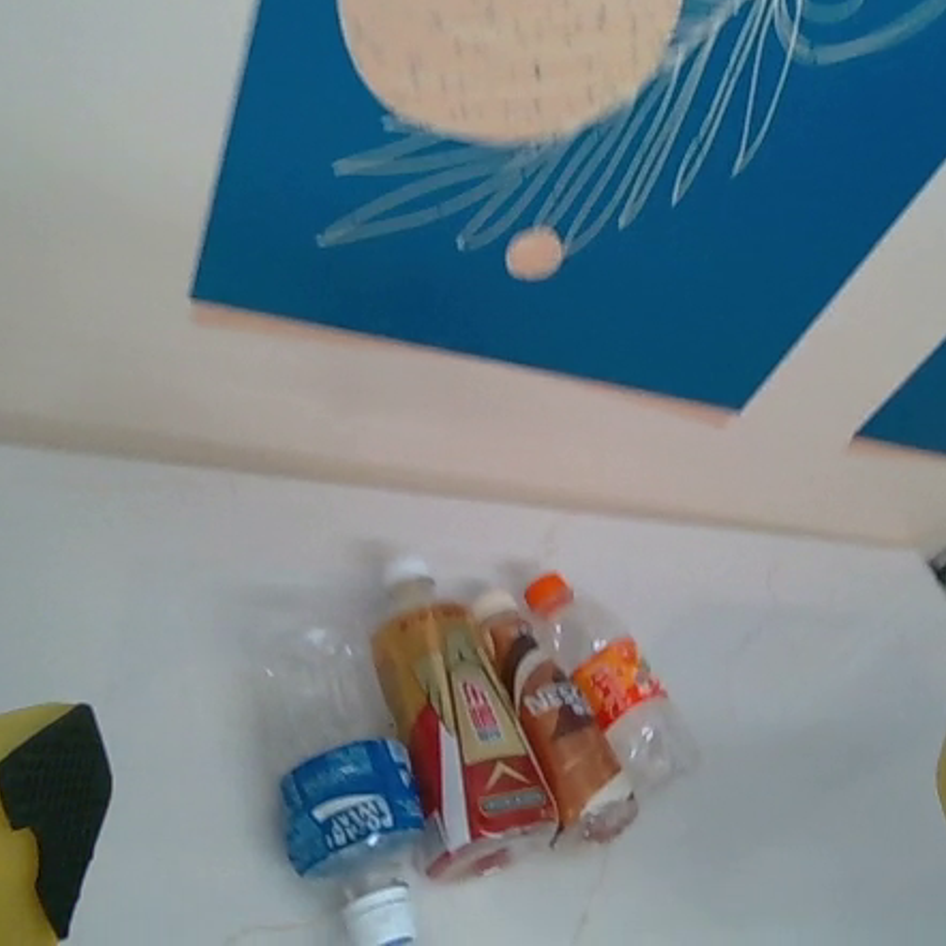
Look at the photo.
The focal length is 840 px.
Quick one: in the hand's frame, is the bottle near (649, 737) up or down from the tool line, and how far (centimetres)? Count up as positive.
-30.8
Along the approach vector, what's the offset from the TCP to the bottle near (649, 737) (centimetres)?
30.2
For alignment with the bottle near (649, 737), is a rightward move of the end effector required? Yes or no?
yes
